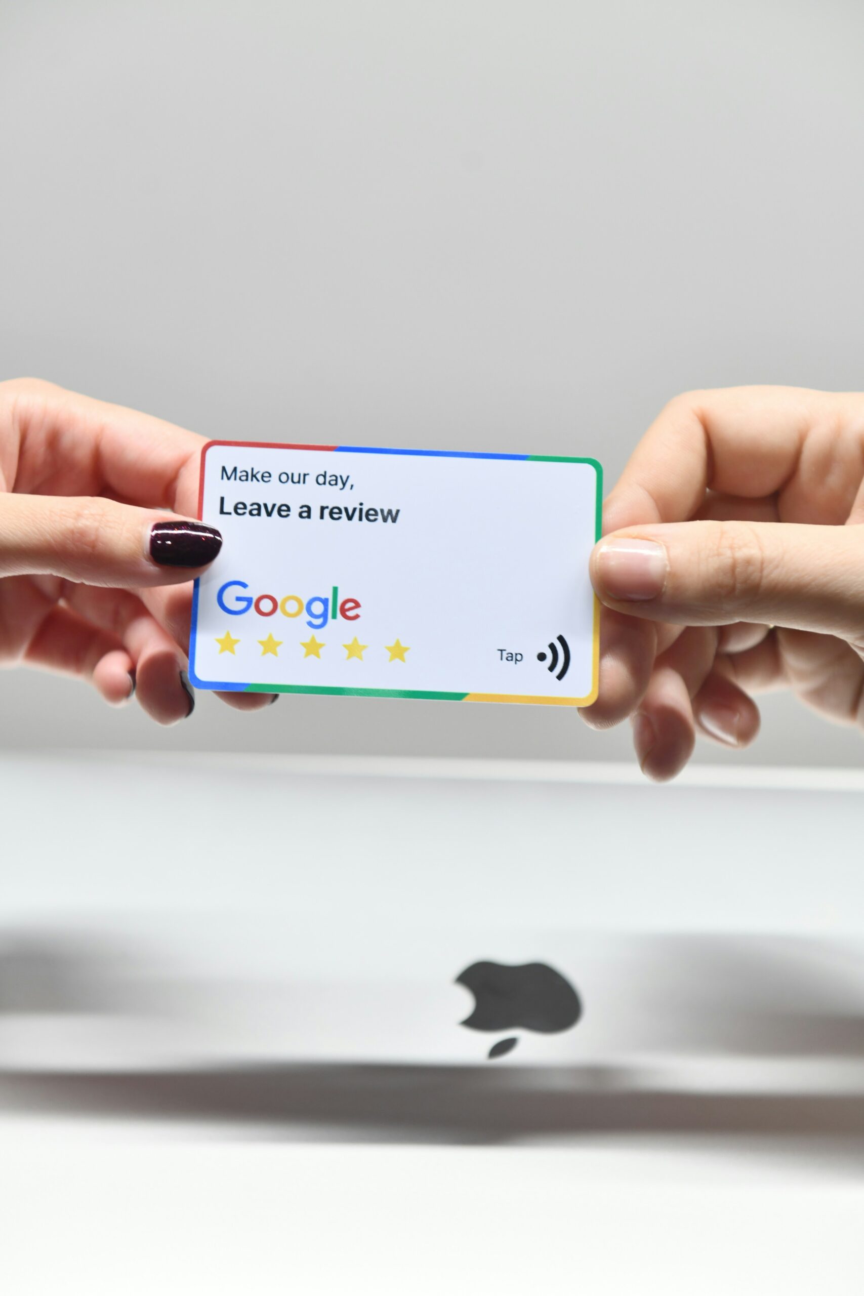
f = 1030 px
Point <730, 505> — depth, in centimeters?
31.1
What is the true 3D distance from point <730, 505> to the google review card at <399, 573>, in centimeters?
13.5
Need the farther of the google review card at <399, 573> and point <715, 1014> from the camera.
point <715, 1014>
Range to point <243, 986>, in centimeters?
29.7
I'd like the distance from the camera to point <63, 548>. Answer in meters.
0.218
